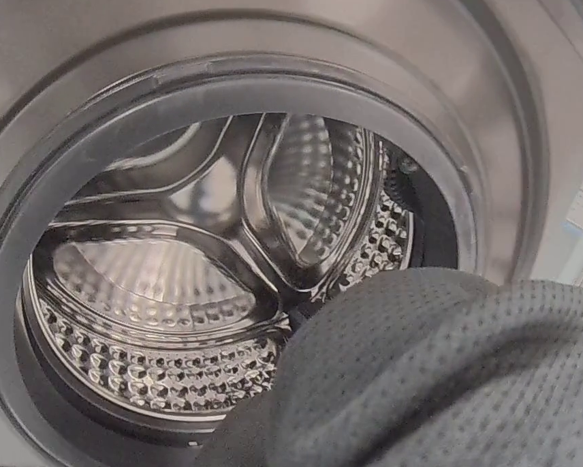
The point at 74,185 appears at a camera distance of 5.1 in.
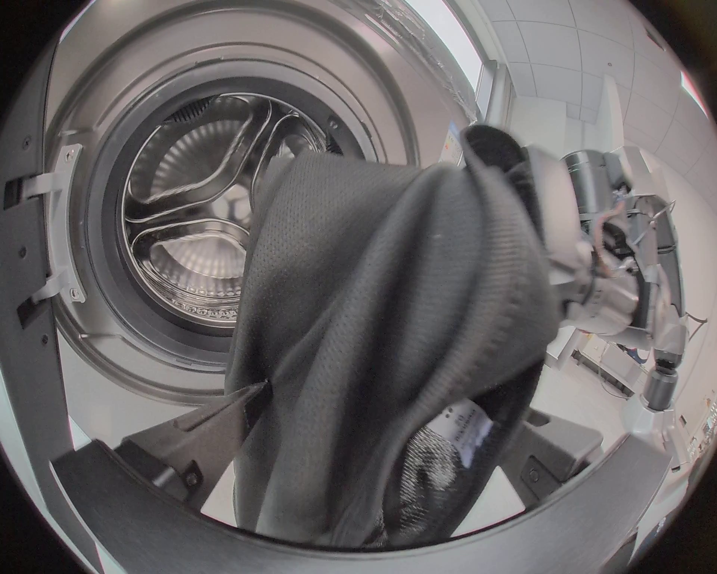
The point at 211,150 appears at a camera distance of 11.1 in.
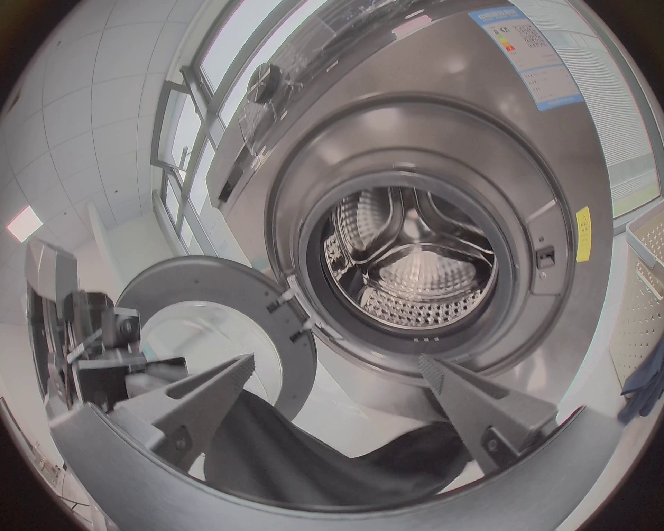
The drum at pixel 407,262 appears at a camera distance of 20.4 in.
